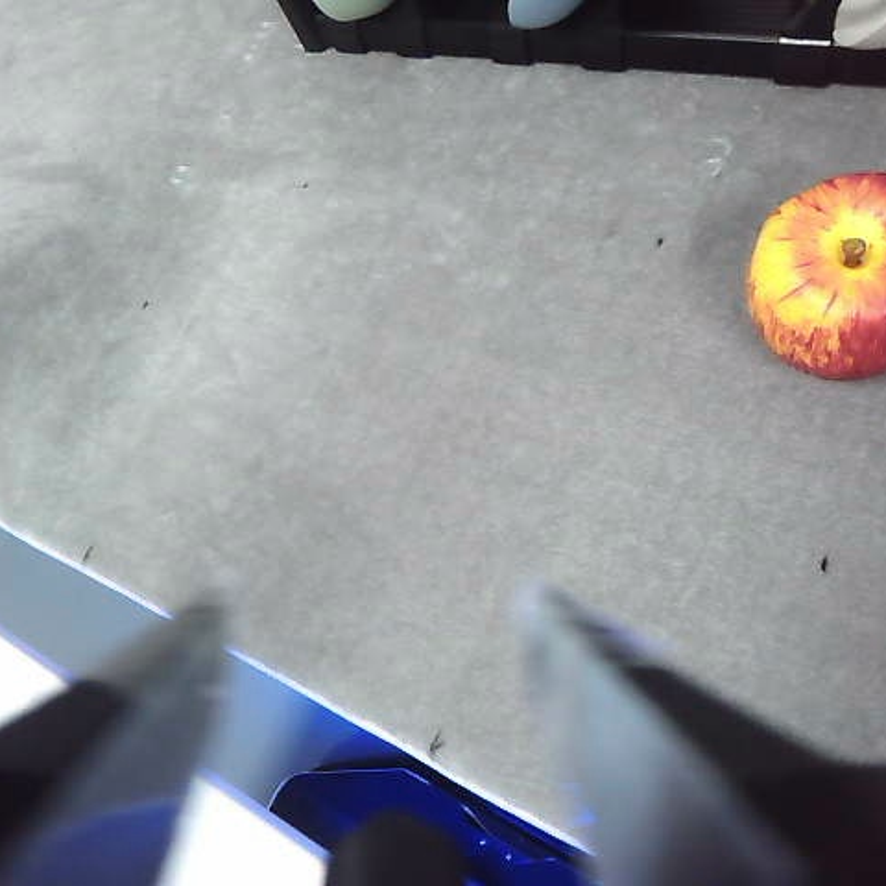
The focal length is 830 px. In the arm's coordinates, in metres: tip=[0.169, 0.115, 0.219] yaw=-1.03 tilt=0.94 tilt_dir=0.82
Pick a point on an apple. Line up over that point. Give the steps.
Apple: pixel (853, 268)
Where the gripper would land: (579, 784)
Error right in the image: about 0.122 m
Error up in the image: about 0.154 m
Image right, in the arm's axes = (cos(yaw), sin(yaw)) = (cos(-1.03), sin(-1.03)) = (0.515, -0.857)
Image up, in the arm's axes = (-sin(yaw), cos(yaw)) = (0.857, 0.515)
Move = error right * image right + error up * image up = 0.122 * (0.515, -0.857) + 0.154 * (0.857, 0.515) = (0.195, -0.025) m
New position = tip + move = (0.169, 0.115) + (0.195, -0.025) = (0.364, 0.090) m
Length of the move = sqrt(0.195^2 + (-0.025)^2) = 0.197 m
Lined up already (within 0.02 m)? 0.197 >= 0.02, so no
